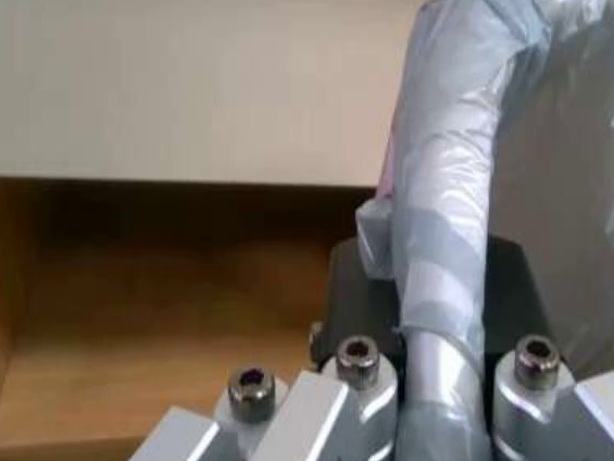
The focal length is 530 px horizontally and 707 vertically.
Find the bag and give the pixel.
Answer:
(439, 189)

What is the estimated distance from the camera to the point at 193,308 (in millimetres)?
566

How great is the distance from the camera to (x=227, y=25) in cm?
30.3

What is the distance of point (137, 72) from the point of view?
0.312 metres

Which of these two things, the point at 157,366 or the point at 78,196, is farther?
the point at 78,196

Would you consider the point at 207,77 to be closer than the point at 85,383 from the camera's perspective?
Yes

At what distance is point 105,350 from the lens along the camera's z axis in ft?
1.717

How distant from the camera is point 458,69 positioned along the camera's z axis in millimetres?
101

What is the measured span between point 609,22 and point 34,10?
0.277 m

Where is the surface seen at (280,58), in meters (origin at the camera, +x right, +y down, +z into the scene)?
(-0.015, -0.077, 0.317)

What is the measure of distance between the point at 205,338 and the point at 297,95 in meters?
0.274

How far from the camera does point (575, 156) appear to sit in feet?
0.420

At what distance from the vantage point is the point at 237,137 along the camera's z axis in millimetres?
342

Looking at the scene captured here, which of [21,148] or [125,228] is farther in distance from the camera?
[125,228]

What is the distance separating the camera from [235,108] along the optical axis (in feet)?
1.085

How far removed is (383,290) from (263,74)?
0.731ft

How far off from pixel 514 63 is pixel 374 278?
46 millimetres

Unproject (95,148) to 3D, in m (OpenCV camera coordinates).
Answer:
(-0.126, -0.037, 0.334)
